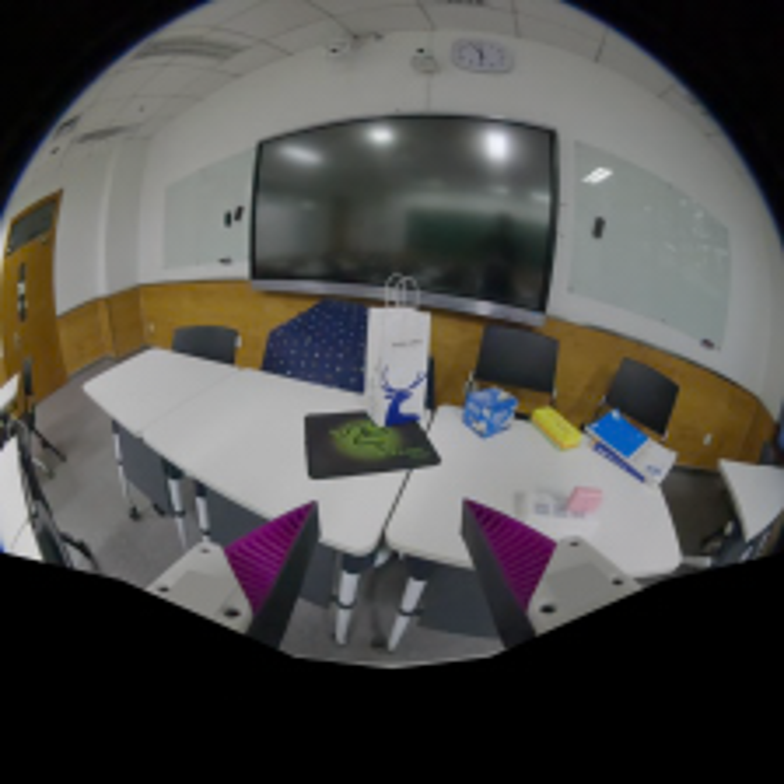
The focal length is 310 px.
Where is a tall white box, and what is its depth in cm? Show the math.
Position in the image: (397, 362)
Endpoints: (397, 306), (397, 421)
Size in the image = 421 - 306 = 115 px
True size ≈ 29.0 cm
Depth = focal length × true size / size in the image = 310 × 29.0 / 115 = 78.2 cm
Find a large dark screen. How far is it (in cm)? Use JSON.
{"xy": [404, 211], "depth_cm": 145.9}
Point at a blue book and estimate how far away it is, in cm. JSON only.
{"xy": [631, 442], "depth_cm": 71.1}
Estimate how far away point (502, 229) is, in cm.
135.8
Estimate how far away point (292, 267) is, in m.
1.811
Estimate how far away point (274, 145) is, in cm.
141.1
